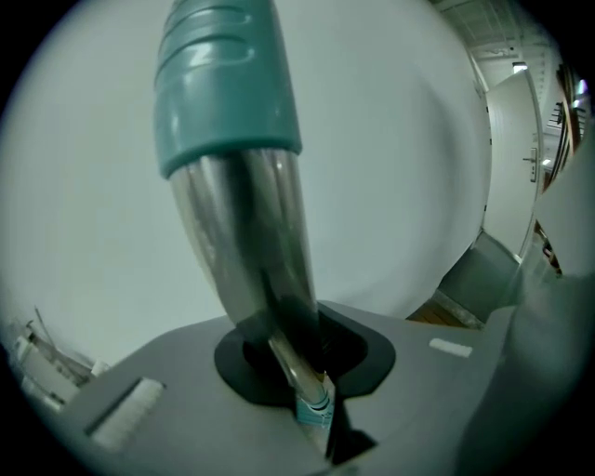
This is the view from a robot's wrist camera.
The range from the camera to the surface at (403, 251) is 0.322 meters.
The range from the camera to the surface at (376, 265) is 0.301 meters.
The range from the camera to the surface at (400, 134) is 0.199 meters.
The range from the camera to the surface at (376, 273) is 0.312 meters.
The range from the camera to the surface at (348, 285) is 0.292 meters.
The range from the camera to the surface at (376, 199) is 0.233 meters.
